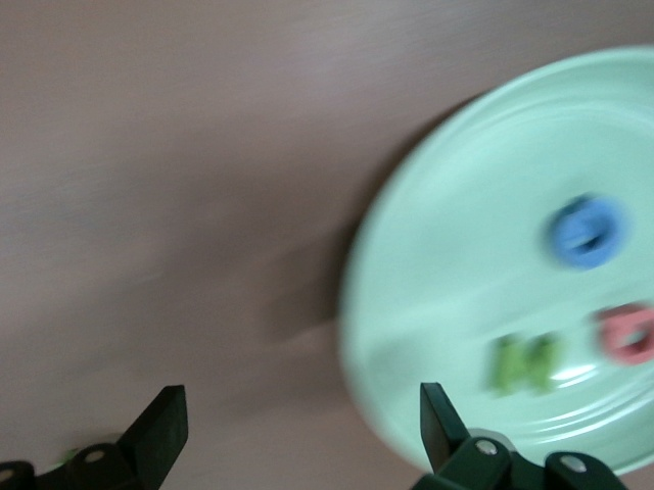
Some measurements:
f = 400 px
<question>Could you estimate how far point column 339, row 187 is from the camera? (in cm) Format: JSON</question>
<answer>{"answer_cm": 16.8}</answer>
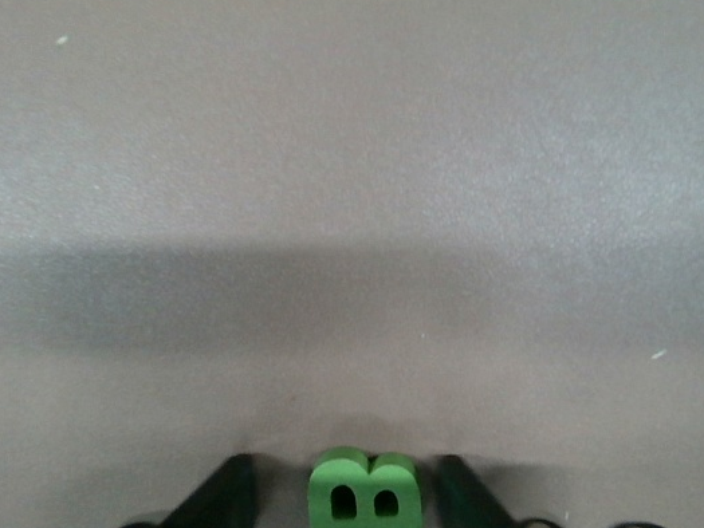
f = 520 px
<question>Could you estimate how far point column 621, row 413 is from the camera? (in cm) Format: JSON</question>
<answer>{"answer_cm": 14.0}</answer>
